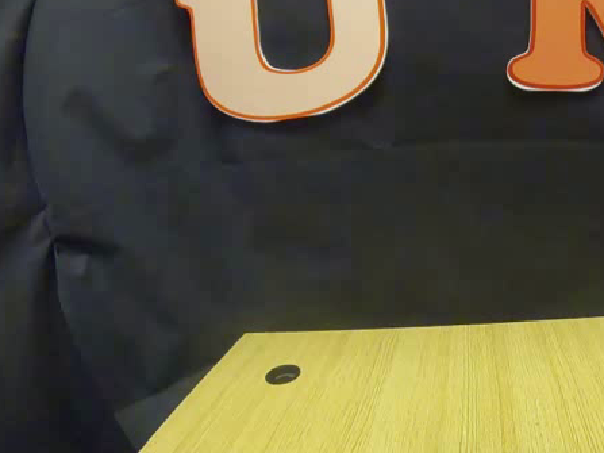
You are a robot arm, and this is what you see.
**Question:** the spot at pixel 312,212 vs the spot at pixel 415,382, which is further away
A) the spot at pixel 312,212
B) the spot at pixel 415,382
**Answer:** A) the spot at pixel 312,212

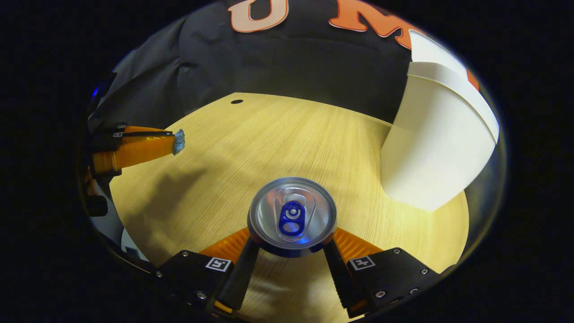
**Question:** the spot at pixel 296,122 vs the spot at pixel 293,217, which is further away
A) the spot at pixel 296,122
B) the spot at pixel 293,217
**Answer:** A) the spot at pixel 296,122

